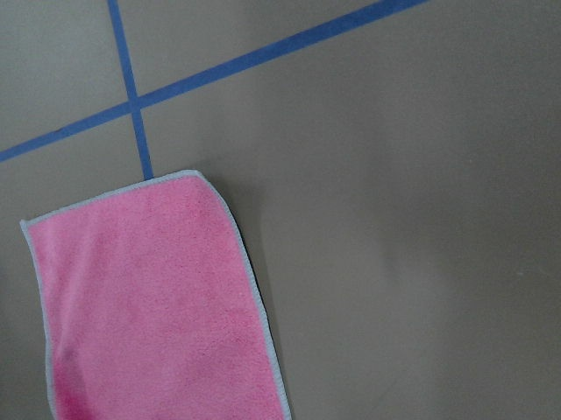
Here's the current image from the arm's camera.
The distance between the lens and the spot at pixel column 316, row 402 is 28 centimetres.
The photo places the spot at pixel column 330, row 227 at a depth of 27 centimetres.
The estimated depth of the spot at pixel column 280, row 356 from the camera is 29 centimetres.
The spot at pixel column 556, row 206 sits 21 centimetres from the camera.
From the viewpoint of this photo, the spot at pixel column 231, row 254 is 30 centimetres away.
Between the spot at pixel column 249, row 94 and the spot at pixel column 449, row 147, the one lying at greater depth is the spot at pixel column 249, row 94.
